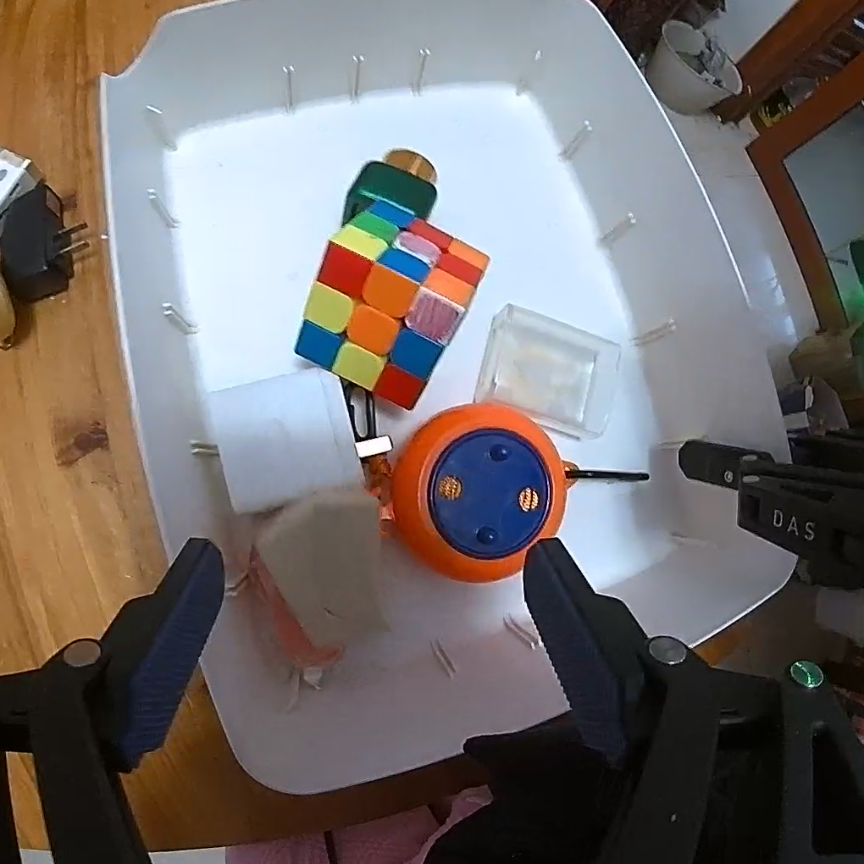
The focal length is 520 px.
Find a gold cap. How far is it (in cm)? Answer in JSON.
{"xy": [414, 165], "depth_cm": 23.0}
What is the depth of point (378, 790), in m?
0.220
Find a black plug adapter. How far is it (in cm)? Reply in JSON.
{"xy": [41, 248], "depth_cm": 21.3}
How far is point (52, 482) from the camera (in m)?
0.224
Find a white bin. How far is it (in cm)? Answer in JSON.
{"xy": [452, 28], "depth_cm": 21.9}
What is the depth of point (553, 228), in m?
0.264
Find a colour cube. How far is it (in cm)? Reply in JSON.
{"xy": [388, 303], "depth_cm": 18.2}
